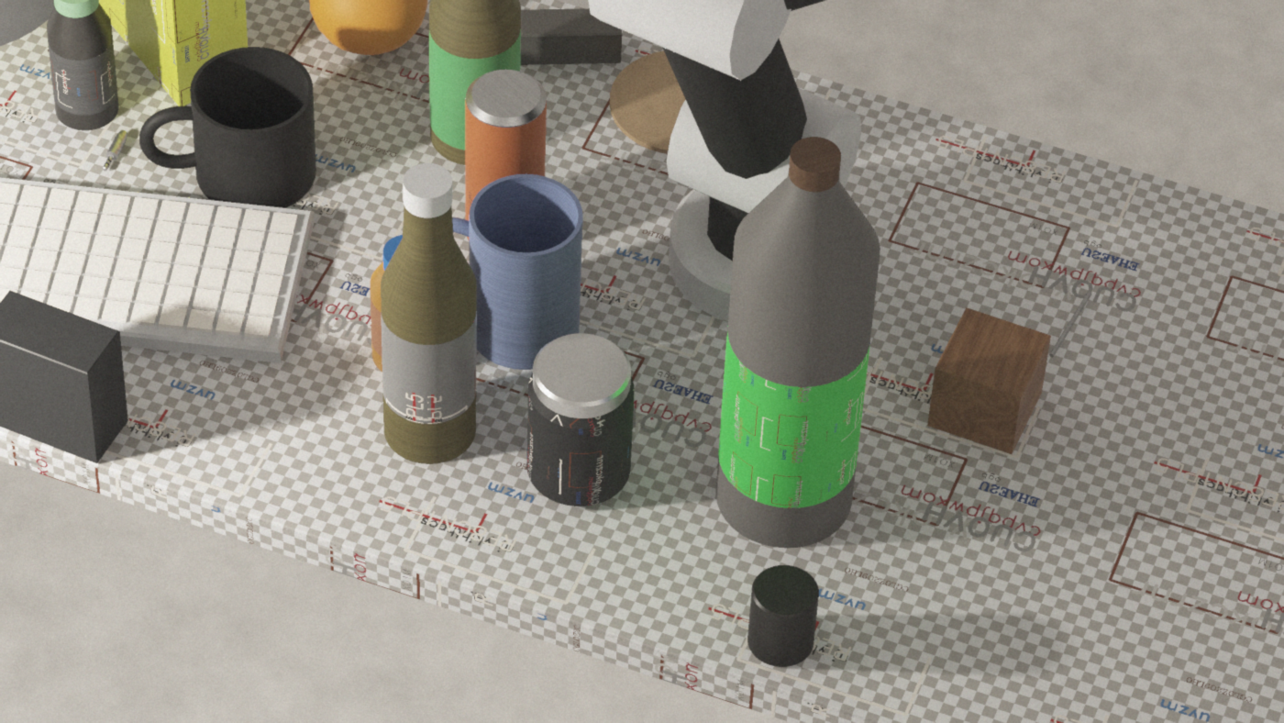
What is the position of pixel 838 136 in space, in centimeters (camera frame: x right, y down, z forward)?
(12.7, -14.6, 261.2)

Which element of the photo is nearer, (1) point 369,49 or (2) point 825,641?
(2) point 825,641

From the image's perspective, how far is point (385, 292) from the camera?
250.7 cm

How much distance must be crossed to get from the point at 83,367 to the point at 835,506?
48.1cm

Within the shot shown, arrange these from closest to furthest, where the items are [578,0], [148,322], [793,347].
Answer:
[793,347] < [148,322] < [578,0]

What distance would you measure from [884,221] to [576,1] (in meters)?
1.290

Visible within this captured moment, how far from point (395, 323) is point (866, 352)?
0.966 ft

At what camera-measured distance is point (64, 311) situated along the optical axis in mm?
2560

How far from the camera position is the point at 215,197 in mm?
2744

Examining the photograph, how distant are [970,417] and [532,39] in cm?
44.7

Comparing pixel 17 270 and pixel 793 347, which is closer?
pixel 793 347

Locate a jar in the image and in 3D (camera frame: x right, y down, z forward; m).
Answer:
(580,420), at (-0.039, 0.037, 2.517)

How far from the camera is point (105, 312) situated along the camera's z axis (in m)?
2.656

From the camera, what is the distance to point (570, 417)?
8.248ft

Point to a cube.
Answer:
(989, 380)

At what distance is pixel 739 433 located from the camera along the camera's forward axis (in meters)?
2.505

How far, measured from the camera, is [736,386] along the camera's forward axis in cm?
248.0

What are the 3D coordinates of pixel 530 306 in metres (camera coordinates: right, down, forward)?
(-0.072, -0.035, 2.612)

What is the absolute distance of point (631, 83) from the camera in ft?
9.300
